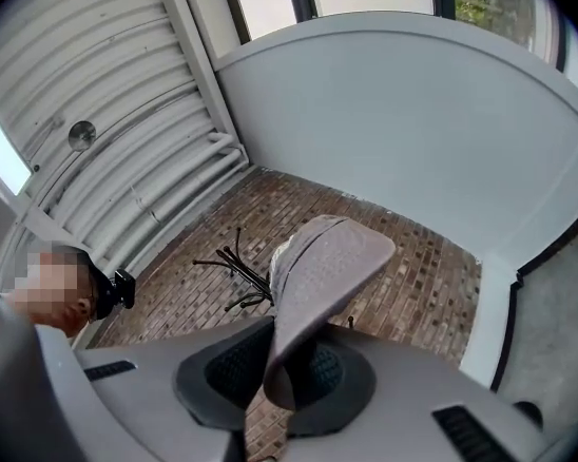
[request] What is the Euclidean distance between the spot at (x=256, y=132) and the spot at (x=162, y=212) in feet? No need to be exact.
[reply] About 4 ft apart.
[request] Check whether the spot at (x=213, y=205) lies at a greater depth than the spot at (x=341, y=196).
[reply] Yes.
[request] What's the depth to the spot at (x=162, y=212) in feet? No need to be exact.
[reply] About 4 ft from the camera.
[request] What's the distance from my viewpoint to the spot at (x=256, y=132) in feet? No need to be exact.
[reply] Its depth is about 5 ft.
